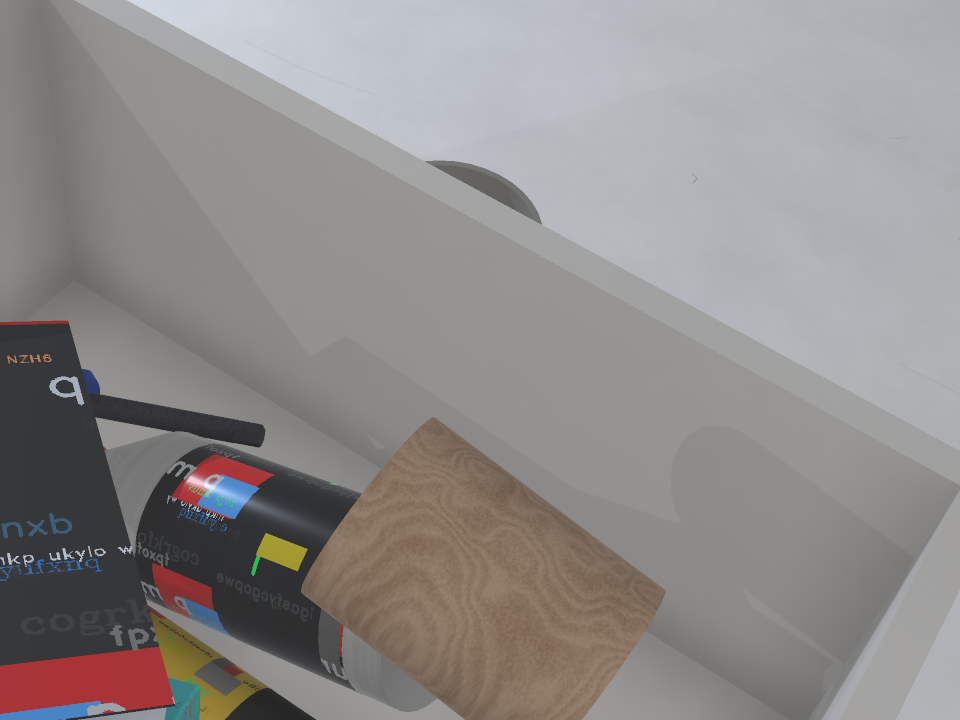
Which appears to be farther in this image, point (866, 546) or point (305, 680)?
point (305, 680)

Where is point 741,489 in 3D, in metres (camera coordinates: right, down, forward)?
(0.090, 0.045, 0.505)

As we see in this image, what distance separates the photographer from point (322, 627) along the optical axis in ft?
1.50

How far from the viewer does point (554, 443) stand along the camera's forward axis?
548mm

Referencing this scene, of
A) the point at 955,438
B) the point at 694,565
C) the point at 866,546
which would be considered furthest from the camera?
the point at 955,438

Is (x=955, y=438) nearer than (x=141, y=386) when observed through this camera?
No

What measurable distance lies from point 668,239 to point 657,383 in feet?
0.85

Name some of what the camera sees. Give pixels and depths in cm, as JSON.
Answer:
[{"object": "cylinder", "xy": [480, 586], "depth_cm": 38.8}]

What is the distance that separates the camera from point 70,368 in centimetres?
48.3

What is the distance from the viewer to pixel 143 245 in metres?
0.62

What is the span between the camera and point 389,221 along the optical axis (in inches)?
20.47

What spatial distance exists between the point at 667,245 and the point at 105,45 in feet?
1.01

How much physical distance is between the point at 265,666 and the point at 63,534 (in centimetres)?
16.2

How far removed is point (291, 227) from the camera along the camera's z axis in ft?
1.82

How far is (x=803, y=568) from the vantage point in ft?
1.68

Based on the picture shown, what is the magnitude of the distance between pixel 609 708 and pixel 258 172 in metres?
0.24

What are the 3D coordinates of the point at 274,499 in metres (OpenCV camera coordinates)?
(-0.068, 0.046, 0.483)

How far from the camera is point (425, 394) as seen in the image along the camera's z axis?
57.5 cm
